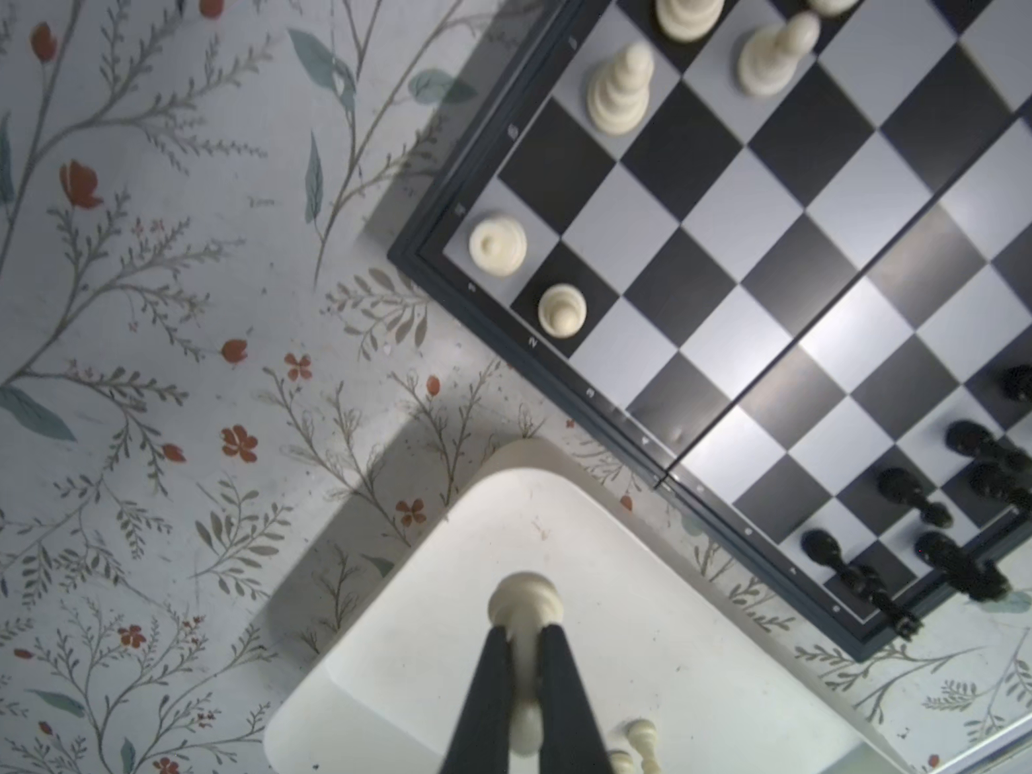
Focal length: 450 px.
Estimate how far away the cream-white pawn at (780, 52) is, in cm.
12.7
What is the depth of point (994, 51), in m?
0.127
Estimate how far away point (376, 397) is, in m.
0.187
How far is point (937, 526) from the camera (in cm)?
15.7
